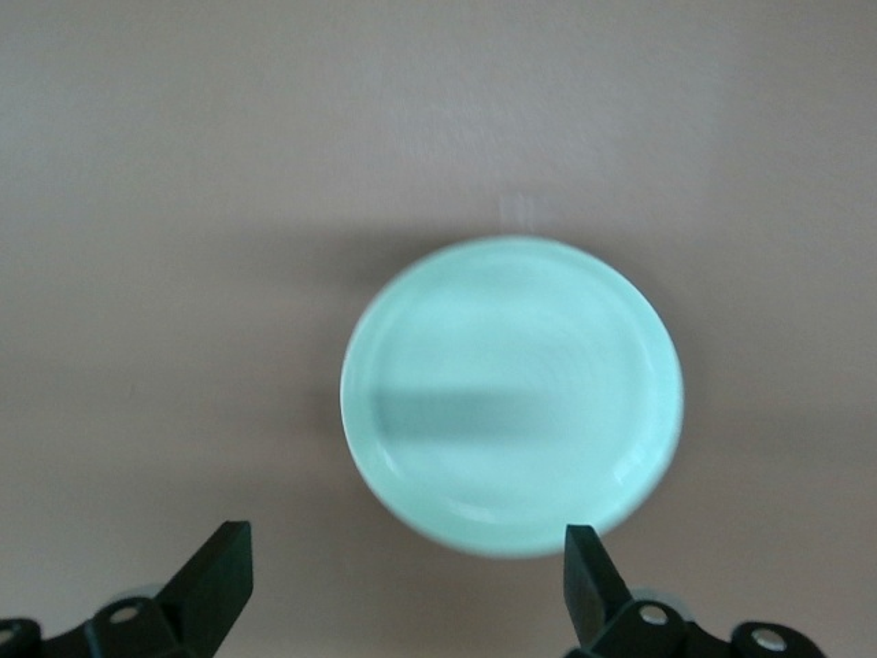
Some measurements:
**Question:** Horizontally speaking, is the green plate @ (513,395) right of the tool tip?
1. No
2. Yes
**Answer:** 2. Yes

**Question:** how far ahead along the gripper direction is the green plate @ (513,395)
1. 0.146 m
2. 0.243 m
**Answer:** 1. 0.146 m

